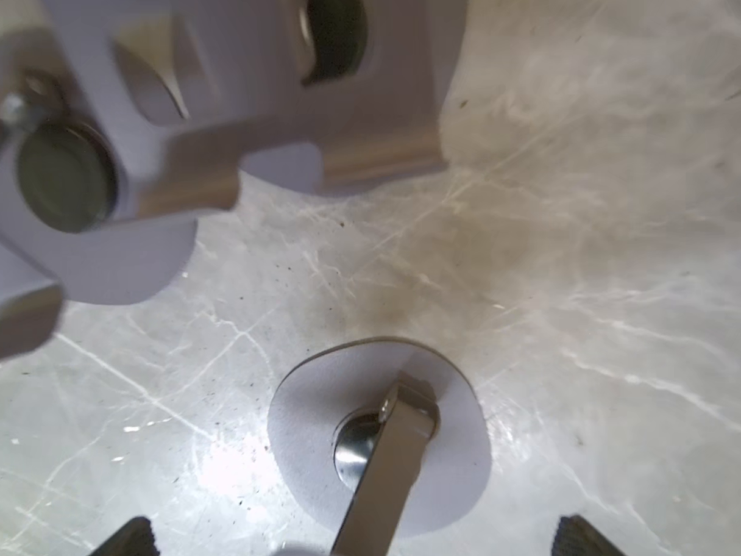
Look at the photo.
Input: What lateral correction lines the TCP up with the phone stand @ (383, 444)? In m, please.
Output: Right by 0.010 metres
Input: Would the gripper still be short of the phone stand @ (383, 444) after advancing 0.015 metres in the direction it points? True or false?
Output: True
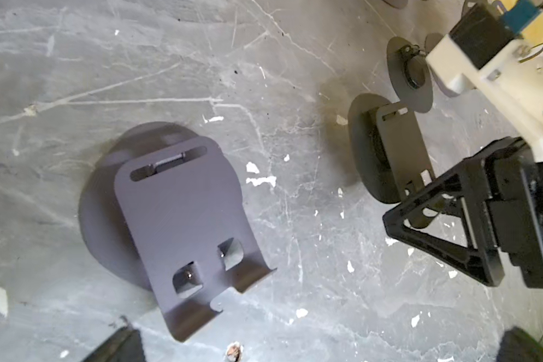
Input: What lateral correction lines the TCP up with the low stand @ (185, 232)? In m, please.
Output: Left by 0.065 metres
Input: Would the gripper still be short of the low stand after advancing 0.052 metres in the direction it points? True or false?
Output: True
